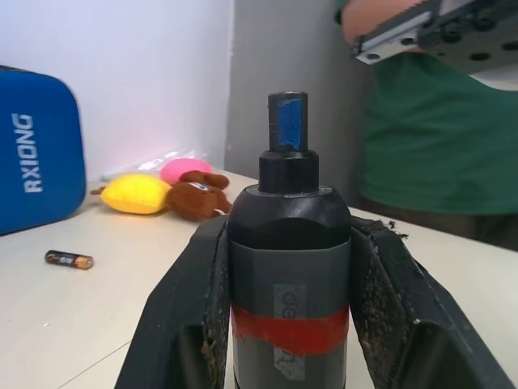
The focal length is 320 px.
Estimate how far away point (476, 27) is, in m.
0.103
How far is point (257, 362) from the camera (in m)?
0.084
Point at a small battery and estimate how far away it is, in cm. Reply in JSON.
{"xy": [69, 259], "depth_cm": 34.3}
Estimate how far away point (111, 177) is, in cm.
64.6
